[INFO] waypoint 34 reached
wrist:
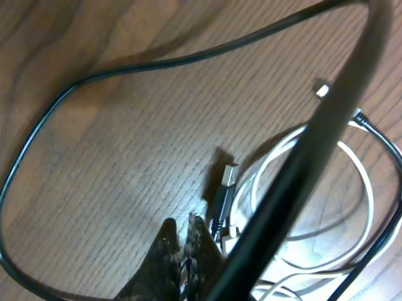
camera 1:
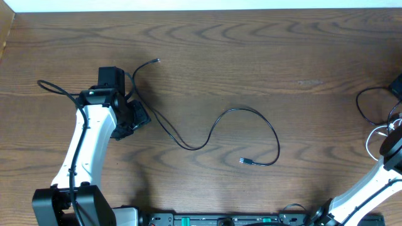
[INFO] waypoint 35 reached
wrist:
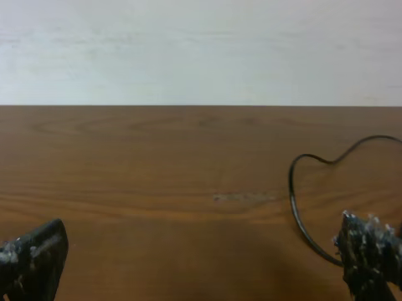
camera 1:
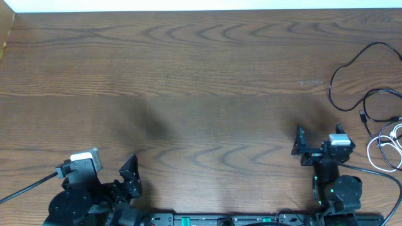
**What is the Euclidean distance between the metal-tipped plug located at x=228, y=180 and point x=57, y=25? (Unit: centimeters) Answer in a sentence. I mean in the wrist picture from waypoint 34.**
The distance from the metal-tipped plug located at x=228, y=180 to point x=57, y=25 is 12.6 centimeters.

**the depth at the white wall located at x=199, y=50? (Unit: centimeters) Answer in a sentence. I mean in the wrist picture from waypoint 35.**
The range from the camera to the white wall located at x=199, y=50 is 55.7 centimeters.

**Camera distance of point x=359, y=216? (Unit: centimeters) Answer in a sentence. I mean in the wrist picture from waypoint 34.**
Point x=359, y=216 sits 19.7 centimeters from the camera.

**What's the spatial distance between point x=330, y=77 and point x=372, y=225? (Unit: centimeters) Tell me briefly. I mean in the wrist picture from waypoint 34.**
Straight-line distance, point x=330, y=77 to point x=372, y=225: 11.1 centimeters.

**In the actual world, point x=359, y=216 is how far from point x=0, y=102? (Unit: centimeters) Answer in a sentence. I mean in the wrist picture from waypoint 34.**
The segment joining point x=359, y=216 and point x=0, y=102 has a length of 23.4 centimeters.

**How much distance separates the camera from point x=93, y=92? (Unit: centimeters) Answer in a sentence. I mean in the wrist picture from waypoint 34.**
The z-distance from the camera to point x=93, y=92 is 14.2 centimeters.

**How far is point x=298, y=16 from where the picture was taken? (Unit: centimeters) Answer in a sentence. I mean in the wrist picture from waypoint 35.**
The distance between the camera and point x=298, y=16 comes out to 52.4 centimeters.

